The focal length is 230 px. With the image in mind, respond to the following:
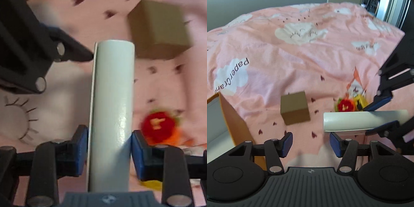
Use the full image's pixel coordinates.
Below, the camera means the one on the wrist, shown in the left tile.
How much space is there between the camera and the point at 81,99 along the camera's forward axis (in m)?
0.25

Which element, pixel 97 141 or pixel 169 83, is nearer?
pixel 97 141

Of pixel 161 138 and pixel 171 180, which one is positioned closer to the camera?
pixel 171 180

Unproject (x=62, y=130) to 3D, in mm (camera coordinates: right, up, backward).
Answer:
(-43, -29, -248)

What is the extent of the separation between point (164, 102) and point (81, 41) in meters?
0.12

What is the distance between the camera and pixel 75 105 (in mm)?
249

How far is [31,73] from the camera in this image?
0.359 ft

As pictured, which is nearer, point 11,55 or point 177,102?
point 11,55

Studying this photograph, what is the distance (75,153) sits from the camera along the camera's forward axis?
10.5cm

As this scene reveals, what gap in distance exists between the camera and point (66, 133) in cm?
24.8

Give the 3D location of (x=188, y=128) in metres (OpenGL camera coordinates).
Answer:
(0.102, -0.031, -0.271)

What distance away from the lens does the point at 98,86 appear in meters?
0.14

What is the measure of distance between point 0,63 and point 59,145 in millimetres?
45

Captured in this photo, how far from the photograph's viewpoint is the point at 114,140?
0.13m

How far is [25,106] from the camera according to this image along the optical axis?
25.2cm

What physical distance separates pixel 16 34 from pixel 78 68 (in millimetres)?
144

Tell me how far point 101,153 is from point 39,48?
67 millimetres
